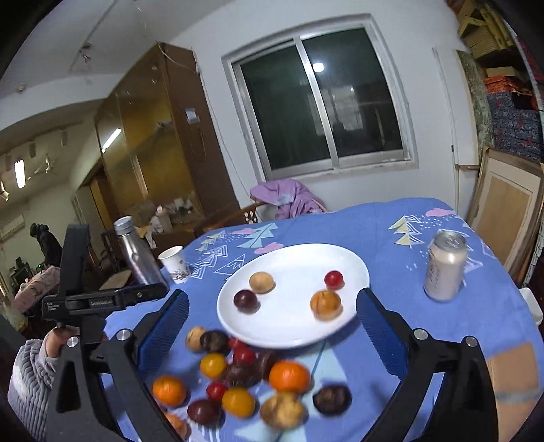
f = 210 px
The dark plum @ 245,300 less wide than 6cm? True or false? Answer: True.
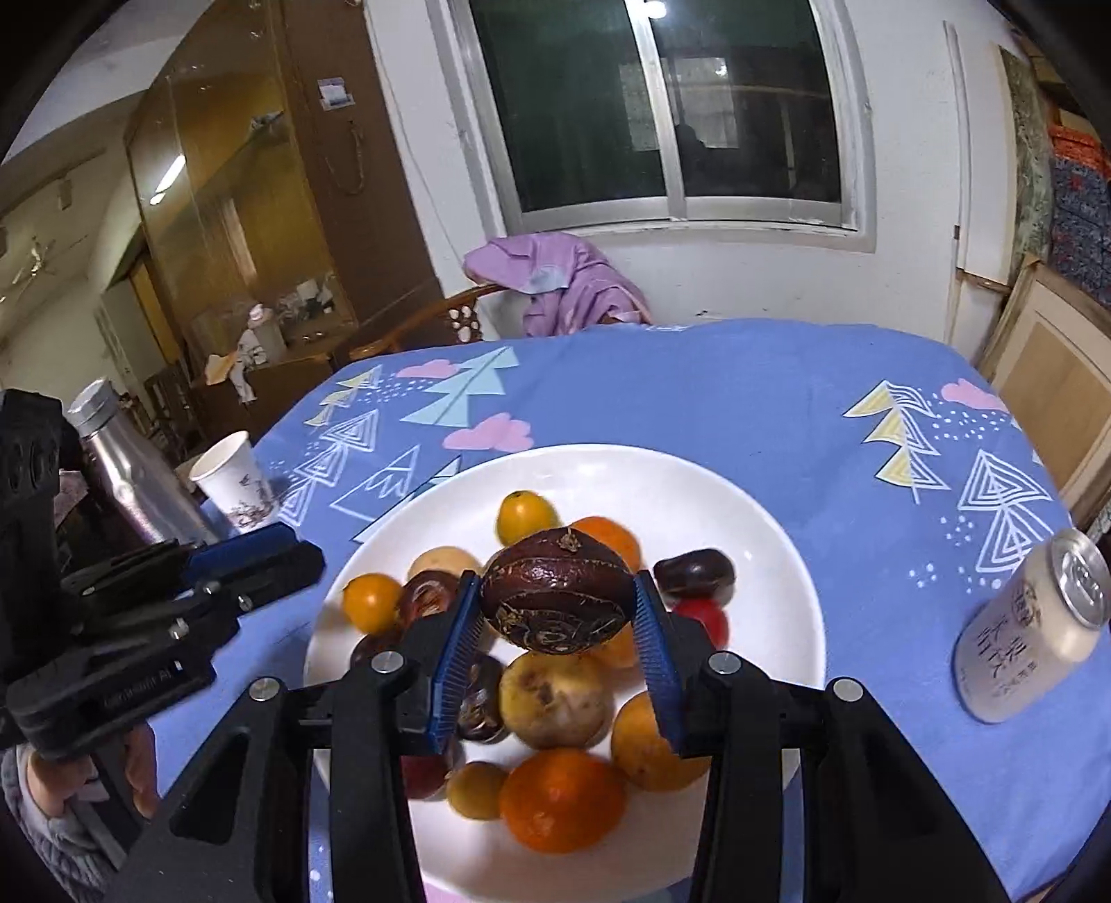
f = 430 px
The dark brown wrinkled fruit @ 556,598 less wide than 2cm? True or false? Answer: False.
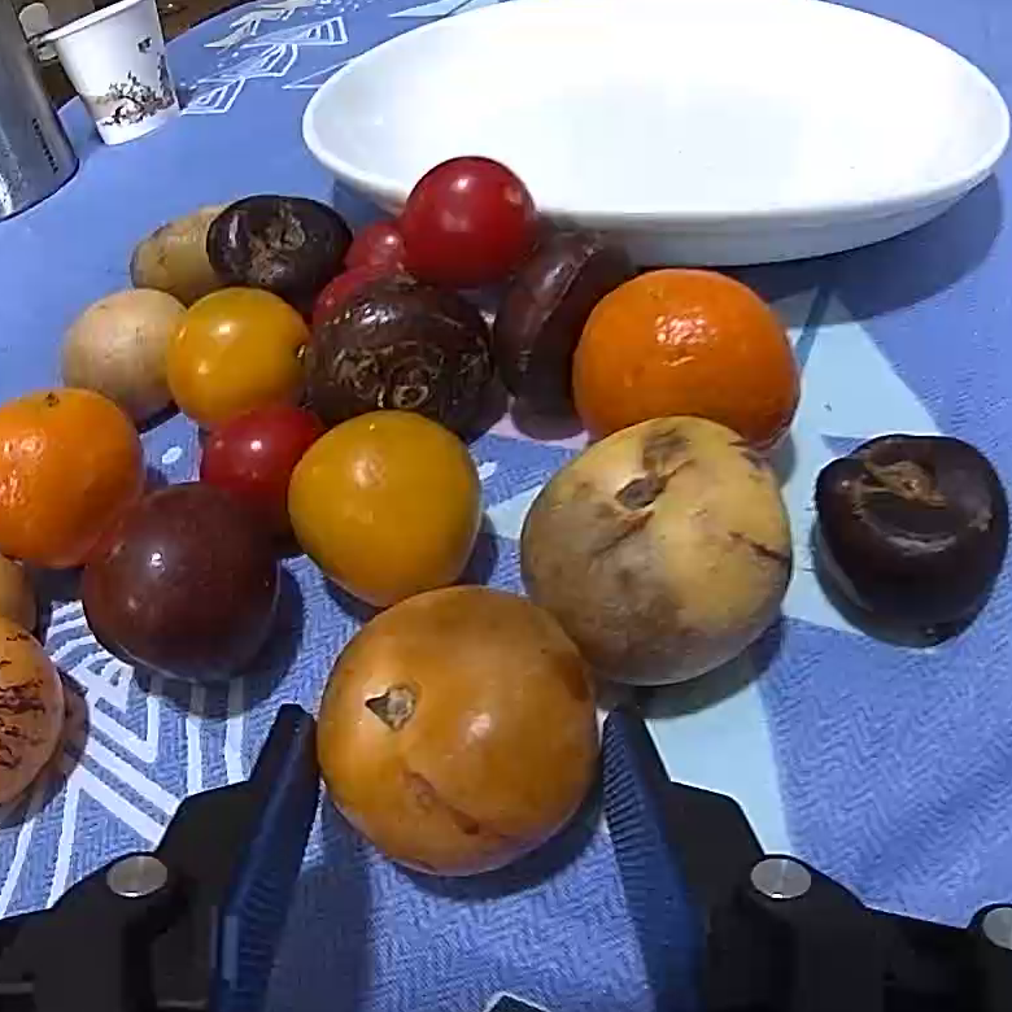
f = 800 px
The orange-brown persimmon @ 458,723 less wide than 9cm? True or false? Answer: True.
